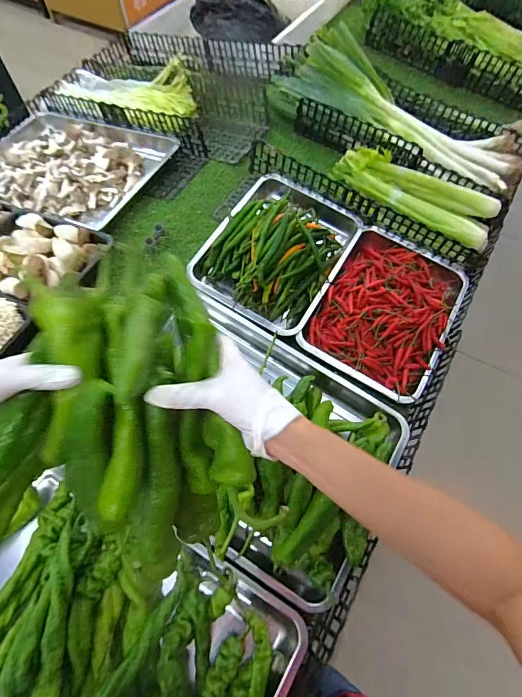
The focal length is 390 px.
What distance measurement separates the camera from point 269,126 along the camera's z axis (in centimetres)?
106.7

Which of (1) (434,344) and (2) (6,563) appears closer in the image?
(2) (6,563)

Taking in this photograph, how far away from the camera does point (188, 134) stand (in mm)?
1005

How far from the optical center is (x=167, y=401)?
0.326 meters

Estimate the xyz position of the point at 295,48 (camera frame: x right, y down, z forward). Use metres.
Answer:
(0.092, -0.795, 1.038)

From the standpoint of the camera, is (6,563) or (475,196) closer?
(6,563)

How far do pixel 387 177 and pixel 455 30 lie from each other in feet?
1.790

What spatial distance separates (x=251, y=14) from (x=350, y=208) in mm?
700

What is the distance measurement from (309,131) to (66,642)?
3.872 feet

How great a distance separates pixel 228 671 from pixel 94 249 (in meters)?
0.814

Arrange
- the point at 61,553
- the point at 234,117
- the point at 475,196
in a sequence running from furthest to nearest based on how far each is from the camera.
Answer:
the point at 234,117 → the point at 475,196 → the point at 61,553

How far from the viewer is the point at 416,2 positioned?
1.118 meters

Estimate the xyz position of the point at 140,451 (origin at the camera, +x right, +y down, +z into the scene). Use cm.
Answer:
(-10.4, 8.9, 33.6)

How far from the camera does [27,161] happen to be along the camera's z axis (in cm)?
100.8

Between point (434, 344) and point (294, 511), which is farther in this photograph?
point (434, 344)

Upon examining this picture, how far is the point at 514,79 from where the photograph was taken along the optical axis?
42.04 inches

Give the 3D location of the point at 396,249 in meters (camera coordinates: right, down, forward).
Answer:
(0.316, -0.231, 0.913)

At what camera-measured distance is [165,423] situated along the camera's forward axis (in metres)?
0.347

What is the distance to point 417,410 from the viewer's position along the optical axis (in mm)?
792

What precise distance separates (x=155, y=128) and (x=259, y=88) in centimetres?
28.5

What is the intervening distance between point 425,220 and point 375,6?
0.697m

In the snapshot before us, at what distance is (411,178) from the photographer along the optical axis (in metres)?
0.955

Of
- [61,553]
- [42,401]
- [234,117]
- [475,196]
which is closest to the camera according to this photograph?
[42,401]
